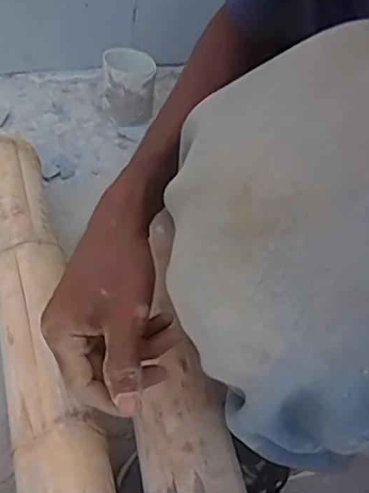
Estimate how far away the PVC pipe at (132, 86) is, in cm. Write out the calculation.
Endpoints: (129, 48), (129, 126)
Actual size: about 13.4 cm
Size in the image = 126 - 48 = 78 px
Focal length: about 550 px
Depth = focal length * actual size / size in the image = 550 * 13.4 / 78 = 94.5 cm
